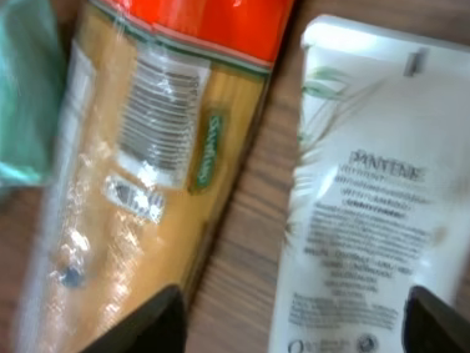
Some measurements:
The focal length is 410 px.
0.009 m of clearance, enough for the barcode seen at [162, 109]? no
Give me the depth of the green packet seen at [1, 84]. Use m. 0.143 m
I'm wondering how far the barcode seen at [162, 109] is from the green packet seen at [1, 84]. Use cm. 6.4 cm
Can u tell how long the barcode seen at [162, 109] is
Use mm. 39 mm
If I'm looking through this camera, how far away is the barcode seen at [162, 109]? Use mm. 131 mm
